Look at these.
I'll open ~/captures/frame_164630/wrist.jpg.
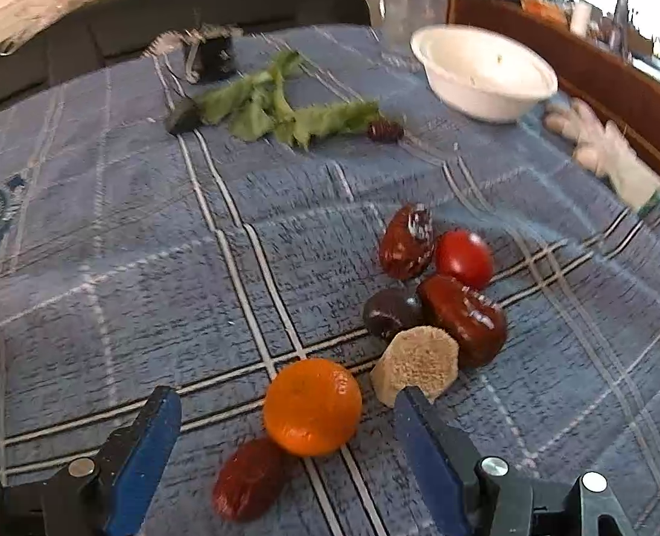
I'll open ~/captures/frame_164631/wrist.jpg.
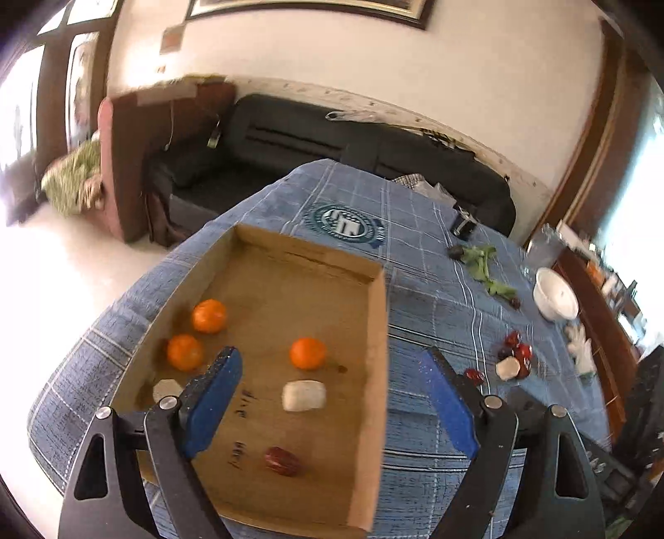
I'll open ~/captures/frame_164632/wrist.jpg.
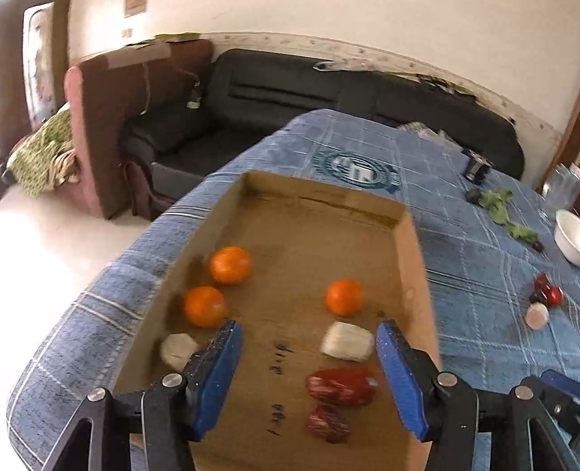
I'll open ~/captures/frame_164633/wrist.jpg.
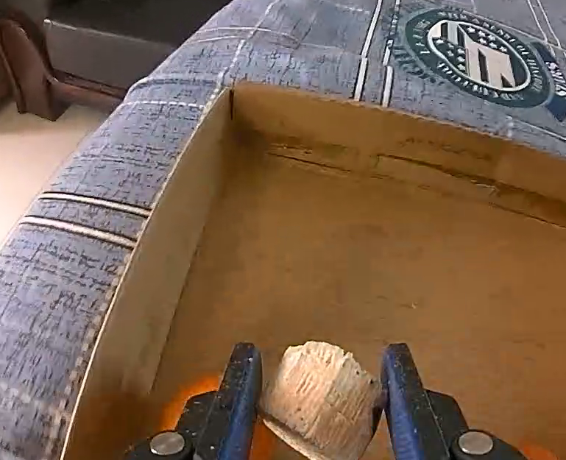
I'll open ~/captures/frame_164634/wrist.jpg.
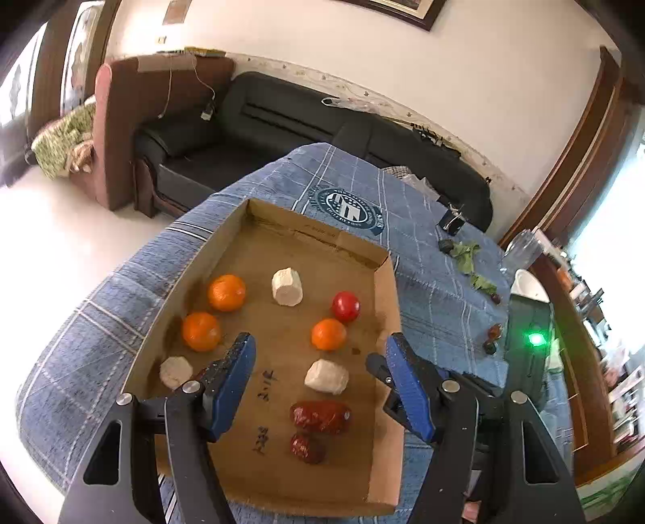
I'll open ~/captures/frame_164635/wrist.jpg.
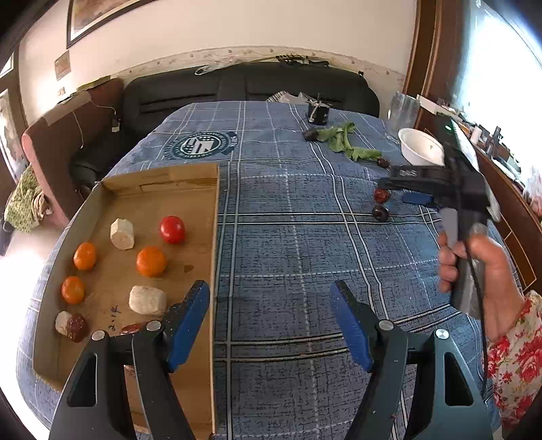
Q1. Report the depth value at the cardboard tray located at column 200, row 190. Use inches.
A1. ~11.1 inches

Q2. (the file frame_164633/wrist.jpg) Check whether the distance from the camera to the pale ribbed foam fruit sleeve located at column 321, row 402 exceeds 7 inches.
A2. no

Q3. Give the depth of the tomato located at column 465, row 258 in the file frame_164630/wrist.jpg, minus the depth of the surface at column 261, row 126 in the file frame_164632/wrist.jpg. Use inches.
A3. -47.7 inches

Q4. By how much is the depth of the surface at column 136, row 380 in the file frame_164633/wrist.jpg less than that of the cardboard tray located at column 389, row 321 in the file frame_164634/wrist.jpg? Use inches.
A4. 4.8 inches

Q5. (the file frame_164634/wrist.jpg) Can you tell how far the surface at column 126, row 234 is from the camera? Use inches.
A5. ~41.2 inches

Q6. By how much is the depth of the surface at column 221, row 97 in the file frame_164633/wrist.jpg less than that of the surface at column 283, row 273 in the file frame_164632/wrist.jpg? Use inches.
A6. 2.9 inches

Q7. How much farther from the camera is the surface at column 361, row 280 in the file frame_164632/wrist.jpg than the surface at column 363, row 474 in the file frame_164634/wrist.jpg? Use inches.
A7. 4.1 inches

